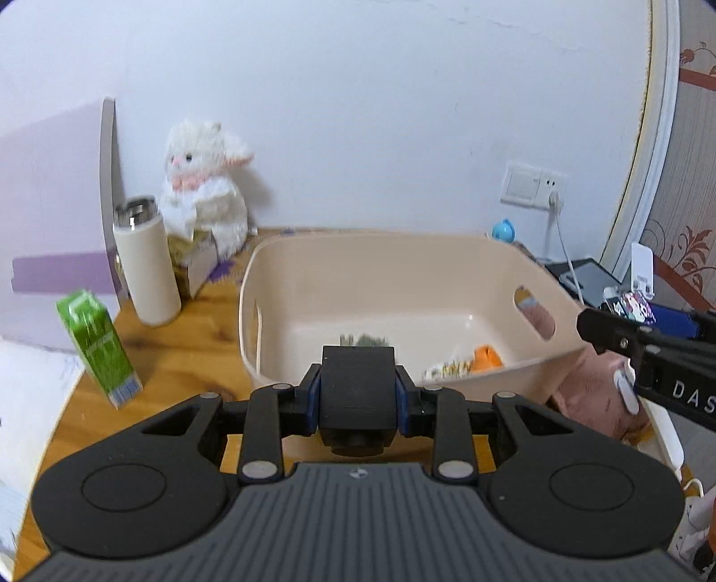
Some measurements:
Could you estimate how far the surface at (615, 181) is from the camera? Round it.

0.64 meters

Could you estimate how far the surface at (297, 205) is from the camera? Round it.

0.62 meters

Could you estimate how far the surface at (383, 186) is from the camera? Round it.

0.62 meters

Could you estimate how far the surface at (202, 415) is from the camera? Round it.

0.08 meters

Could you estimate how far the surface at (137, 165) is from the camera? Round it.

0.52 meters

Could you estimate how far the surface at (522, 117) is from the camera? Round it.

0.55 meters

